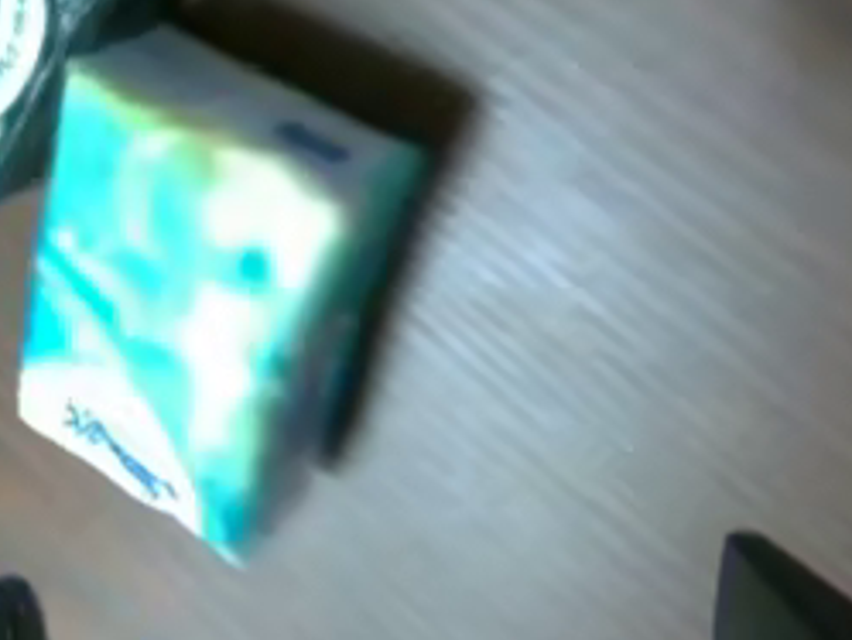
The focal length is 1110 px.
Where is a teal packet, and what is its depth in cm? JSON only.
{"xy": [227, 213], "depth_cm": 15.8}
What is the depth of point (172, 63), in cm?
17.1
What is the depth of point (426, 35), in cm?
16.5
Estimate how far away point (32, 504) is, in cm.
25.7
